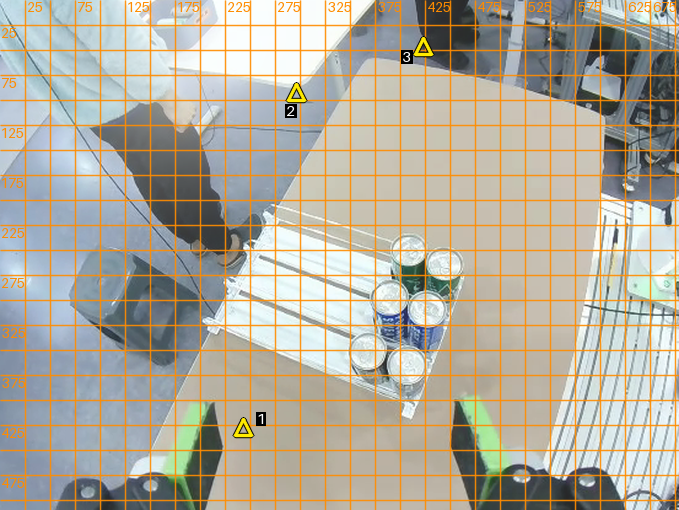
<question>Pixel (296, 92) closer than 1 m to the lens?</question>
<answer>no</answer>
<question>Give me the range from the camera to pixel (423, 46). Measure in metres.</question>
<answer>2.25 m</answer>
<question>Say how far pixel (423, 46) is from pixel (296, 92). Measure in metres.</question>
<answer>0.76 m</answer>
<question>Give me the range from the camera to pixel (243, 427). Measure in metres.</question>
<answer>0.67 m</answer>
